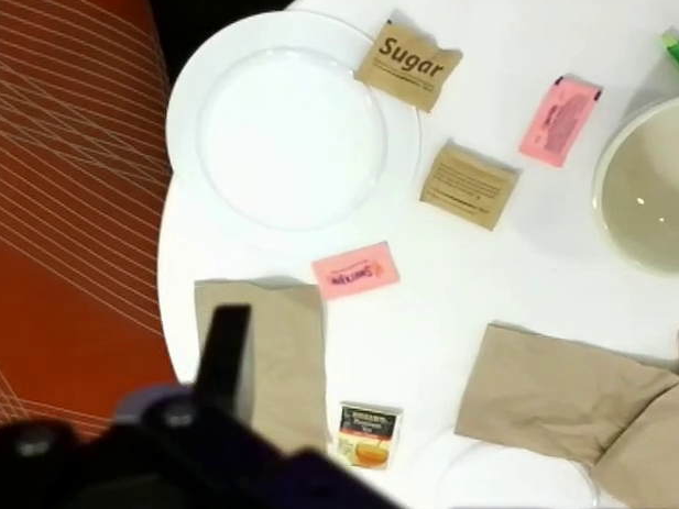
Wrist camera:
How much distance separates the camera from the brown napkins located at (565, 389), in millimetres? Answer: 679
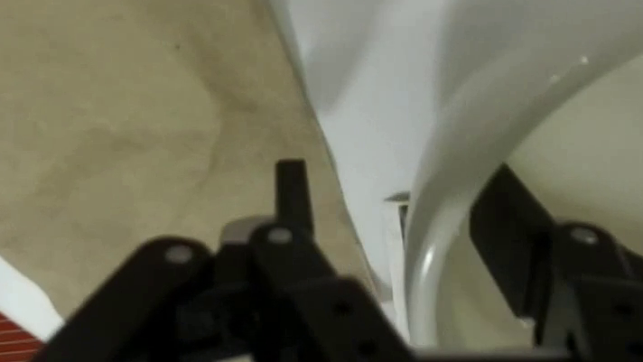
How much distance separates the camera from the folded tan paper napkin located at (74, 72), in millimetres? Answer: 168
